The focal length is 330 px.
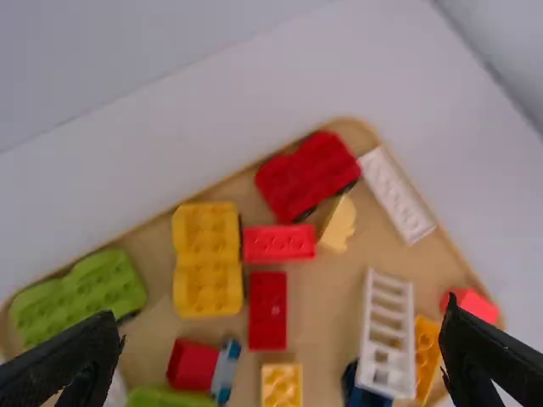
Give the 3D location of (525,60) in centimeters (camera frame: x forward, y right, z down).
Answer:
(37.2, 28.0, -16.6)

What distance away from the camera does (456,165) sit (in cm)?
35.4

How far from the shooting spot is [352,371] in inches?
10.52

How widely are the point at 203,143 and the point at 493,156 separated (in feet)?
1.03

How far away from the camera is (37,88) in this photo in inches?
12.69

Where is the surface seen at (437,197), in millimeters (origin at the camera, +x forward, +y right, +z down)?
(342, 164, -10)

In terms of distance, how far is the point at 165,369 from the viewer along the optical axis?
27.6 centimetres

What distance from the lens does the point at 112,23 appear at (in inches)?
13.72

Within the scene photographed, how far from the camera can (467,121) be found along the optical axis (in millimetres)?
369

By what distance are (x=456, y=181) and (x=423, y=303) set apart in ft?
0.44

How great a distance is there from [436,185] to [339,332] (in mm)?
182

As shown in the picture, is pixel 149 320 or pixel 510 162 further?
pixel 510 162

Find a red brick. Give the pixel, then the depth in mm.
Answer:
[269, 311], 277 mm

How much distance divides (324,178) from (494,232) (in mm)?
190

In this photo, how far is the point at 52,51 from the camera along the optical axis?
1.097 feet

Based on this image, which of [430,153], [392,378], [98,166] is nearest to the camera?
[392,378]

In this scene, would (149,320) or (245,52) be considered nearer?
(149,320)

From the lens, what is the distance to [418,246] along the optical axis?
0.32 metres

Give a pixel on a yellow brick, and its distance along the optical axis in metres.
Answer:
(280, 386), 0.261 metres
